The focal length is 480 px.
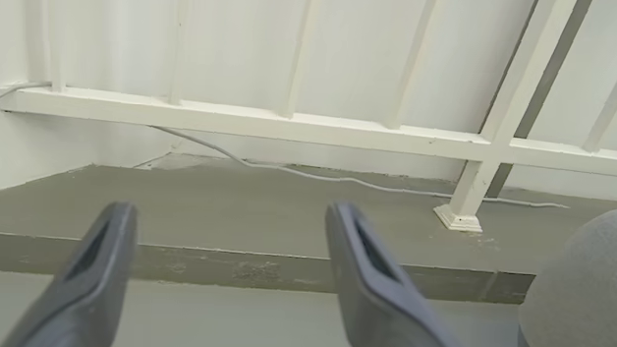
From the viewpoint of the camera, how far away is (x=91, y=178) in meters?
0.857

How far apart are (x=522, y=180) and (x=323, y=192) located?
1.699 feet

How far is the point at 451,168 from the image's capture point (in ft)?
3.822

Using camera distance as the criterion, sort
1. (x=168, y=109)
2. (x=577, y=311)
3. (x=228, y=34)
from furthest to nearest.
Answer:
(x=228, y=34), (x=168, y=109), (x=577, y=311)

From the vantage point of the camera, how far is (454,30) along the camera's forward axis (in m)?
0.989

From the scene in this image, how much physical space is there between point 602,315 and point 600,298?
0.019m

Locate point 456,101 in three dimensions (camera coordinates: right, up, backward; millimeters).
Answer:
(297, 147, -1064)

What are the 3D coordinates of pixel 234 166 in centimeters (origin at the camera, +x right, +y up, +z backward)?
(-15.8, 1.6, -101.8)

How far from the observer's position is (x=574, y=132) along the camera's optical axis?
1.163 metres

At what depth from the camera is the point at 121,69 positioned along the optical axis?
874mm

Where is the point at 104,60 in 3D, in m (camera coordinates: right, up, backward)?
(-0.369, 0.209, -0.830)

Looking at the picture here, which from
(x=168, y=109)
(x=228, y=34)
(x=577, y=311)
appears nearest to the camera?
(x=577, y=311)

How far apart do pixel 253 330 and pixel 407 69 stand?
49.5cm

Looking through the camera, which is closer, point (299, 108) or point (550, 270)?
point (550, 270)

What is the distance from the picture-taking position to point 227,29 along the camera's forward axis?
0.958m

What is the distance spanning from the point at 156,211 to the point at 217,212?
0.364 feet

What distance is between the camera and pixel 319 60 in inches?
39.21

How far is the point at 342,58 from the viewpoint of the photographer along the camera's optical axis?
0.995 meters

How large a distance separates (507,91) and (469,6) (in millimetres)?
178

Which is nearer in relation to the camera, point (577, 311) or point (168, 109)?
point (577, 311)

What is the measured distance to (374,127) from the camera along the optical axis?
0.874 meters

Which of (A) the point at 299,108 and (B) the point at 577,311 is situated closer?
(B) the point at 577,311

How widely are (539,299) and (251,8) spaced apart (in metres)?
0.696
